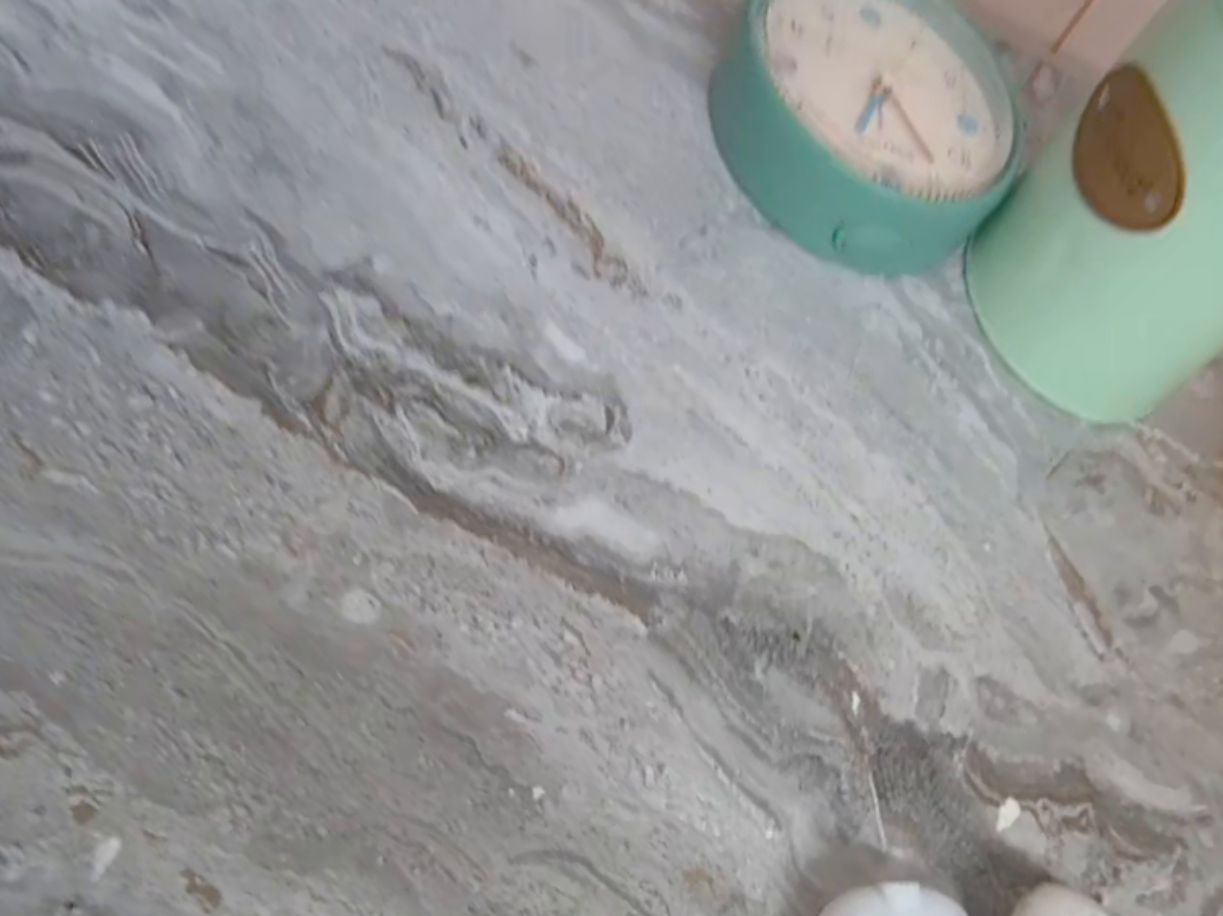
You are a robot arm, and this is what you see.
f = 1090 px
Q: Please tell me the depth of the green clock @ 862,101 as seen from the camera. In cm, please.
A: 40.7 centimeters.
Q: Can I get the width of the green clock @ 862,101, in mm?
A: 113 millimeters.
